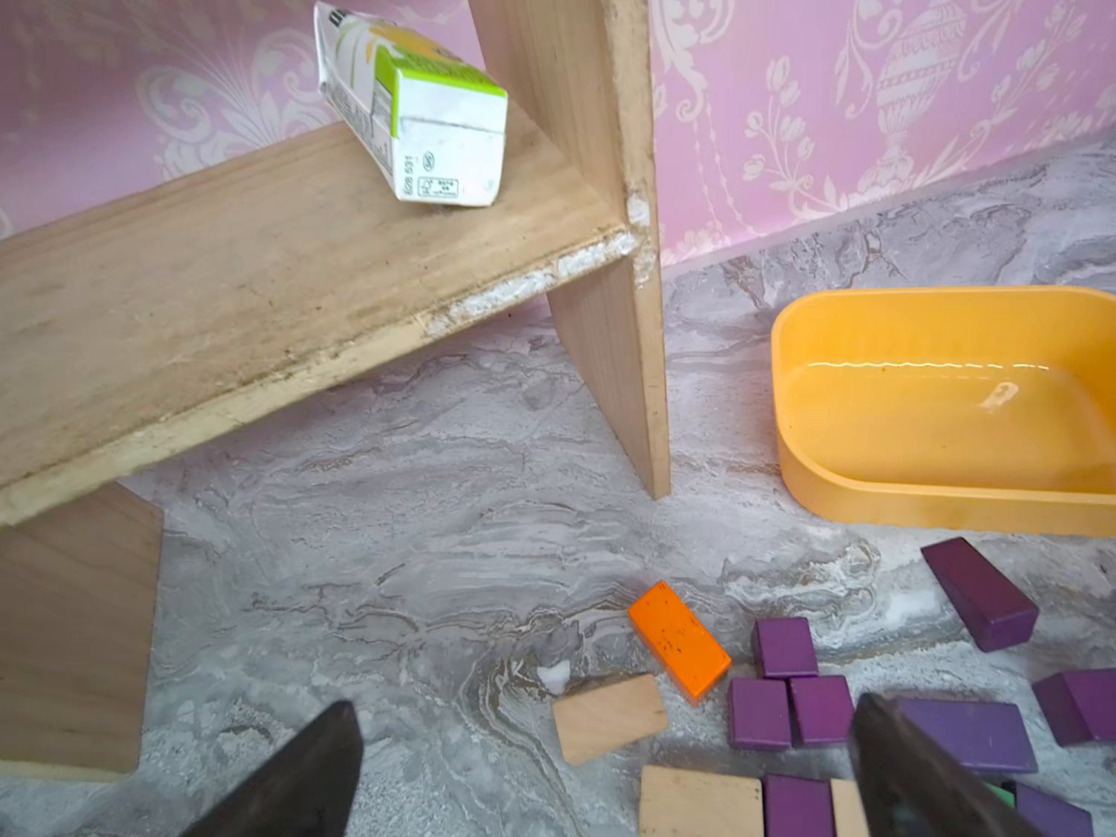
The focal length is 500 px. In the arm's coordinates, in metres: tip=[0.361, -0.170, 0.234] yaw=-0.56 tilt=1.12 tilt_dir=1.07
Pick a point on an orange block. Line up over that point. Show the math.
Orange block: pixel (674, 634)
Spot straight below the gripper: (648, 796)
Offset right in the image ≈ 0.019 m
Offset up in the image ≈ 0.073 m
Image right, in the arm's axes = (cos(yaw), sin(yaw)) = (cos(-0.56), sin(-0.56)) = (0.847, -0.531)
Image up, in the arm's axes = (-sin(yaw), cos(yaw)) = (0.531, 0.847)
Move = offset right · image right + offset up · image up = 0.019 · (0.847, -0.531) + 0.073 · (0.531, 0.847) = (0.055, 0.052) m
Target = tip + move = (0.361, -0.170) + (0.055, 0.052) = (0.416, -0.118) m
Length of the move = √(0.055² + 0.052²) = 0.076 m
Already lined up (within 0.02 m)? 0.076 ≥ 0.02, so no
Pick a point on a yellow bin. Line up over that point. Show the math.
Yellow bin: pixel (985, 409)
Spot straight below the gripper: (648, 796)
Offset right in the image ≈ 0.264 m
Offset up in the image ≈ 0.226 m
Image right, in the arm's axes = (cos(yaw), sin(yaw)) = (cos(-0.56), sin(-0.56)) = (0.847, -0.531)
Image up, in the arm's axes = (-sin(yaw), cos(yaw)) = (0.531, 0.847)
Move = offset right · image right + offset up · image up = 0.264 · (0.847, -0.531) + 0.226 · (0.531, 0.847) = (0.344, 0.051) m
Target = tip + move = (0.361, -0.170) + (0.344, 0.051) = (0.705, -0.119) m
Length of the move = √(0.344² + 0.051²) = 0.348 m
Already lined up (within 0.02 m)? 0.348 ≥ 0.02, so no
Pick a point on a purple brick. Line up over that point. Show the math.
Purple brick: pixel (995, 609)
Spot straight below the gripper: (648, 796)
Offset right in the image ≈ 0.201 m
Offset up in the image ≈ 0.081 m
Image right, in the arm's axes = (cos(yaw), sin(yaw)) = (cos(-0.56), sin(-0.56)) = (0.847, -0.531)
Image up, in the arm's axes = (-sin(yaw), cos(yaw)) = (0.531, 0.847)
Move = offset right · image right + offset up · image up = 0.201 · (0.847, -0.531) + 0.081 · (0.531, 0.847) = (0.213, -0.038) m
Target = tip + move = (0.361, -0.170) + (0.213, -0.038) = (0.574, -0.208) m
Length of the move = √(0.213² + (-0.038)²) = 0.216 m
Already lined up (within 0.02 m)? 0.216 ≥ 0.02, so no
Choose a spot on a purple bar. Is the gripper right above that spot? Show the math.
Purple bar: pixel (1089, 702)
Spot straight below the gripper: (648, 796)
Offset right in the image ≈ 0.224 m
Offset up in the image ≈ 0.035 m
Image right, in the arm's axes = (cos(yaw), sin(yaw)) = (cos(-0.56), sin(-0.56)) = (0.847, -0.531)
Image up, in the arm's axes = (-sin(yaw), cos(yaw)) = (0.531, 0.847)
Move = offset right · image right + offset up · image up = 0.224 · (0.847, -0.531) + 0.035 · (0.531, 0.847) = (0.208, -0.089) m
Target = tip + move = (0.361, -0.170) + (0.208, -0.089) = (0.569, -0.259) m
Length of the move = √(0.208² + (-0.089)²) = 0.226 m
Lined up (within 0.02 m)? 0.226 ≥ 0.02, so no
